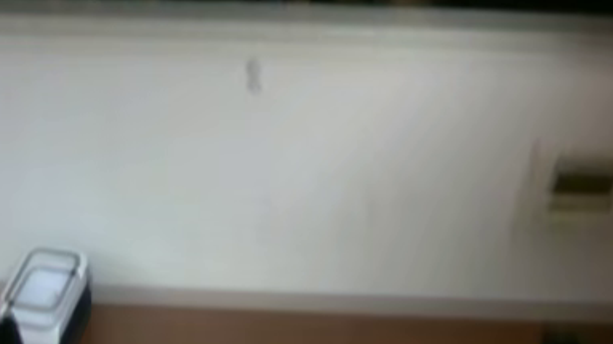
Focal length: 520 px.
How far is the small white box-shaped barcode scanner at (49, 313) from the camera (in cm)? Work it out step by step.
Actual size ≈ 10.6 cm
Opposite edges: (5, 290), (81, 330)
Size in the image = √((81 − 5)² + (330 − 290)²) = 86 px
Depth = focal length × actual size / size in the image = 520 × 10.6 / 86 = 64.1 cm
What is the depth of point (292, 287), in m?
0.73
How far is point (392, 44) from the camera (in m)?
0.56
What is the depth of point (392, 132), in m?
0.61
